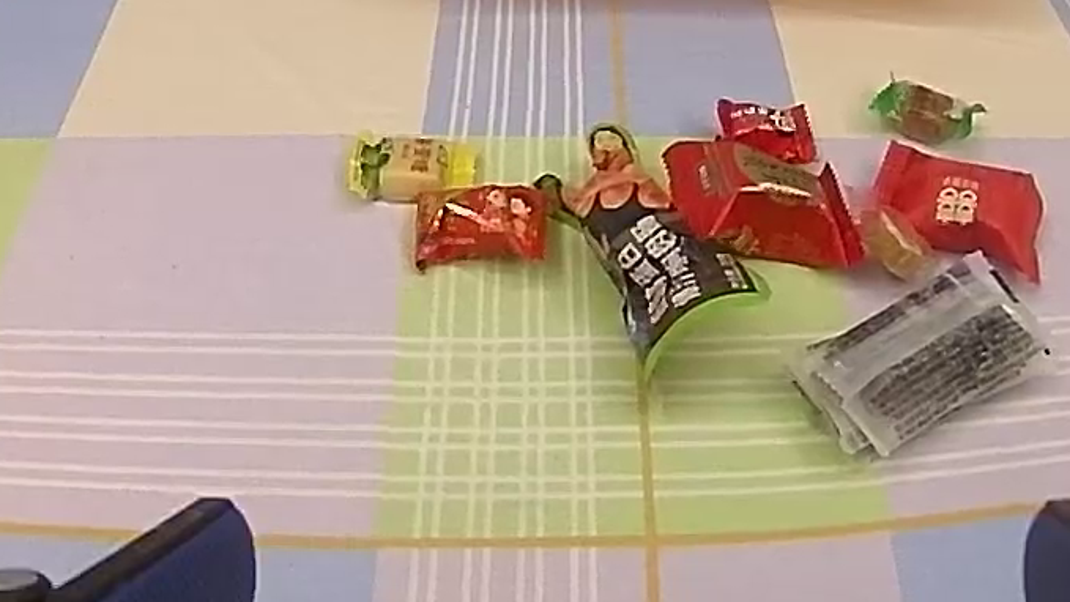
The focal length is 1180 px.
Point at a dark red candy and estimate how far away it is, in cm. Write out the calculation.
Position in the image: (966, 205)
Edges: (878, 176), (1038, 230)
Size in pixels = √((1038 - 878)² + (230 - 176)²) = 169 px
Actual size ≈ 6.2 cm
Depth = focal length × actual size / size in pixels = 1180 × 6.2 / 169 = 43.3 cm
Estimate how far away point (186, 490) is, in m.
0.318
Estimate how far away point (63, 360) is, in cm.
34.4
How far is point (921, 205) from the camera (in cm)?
40.9
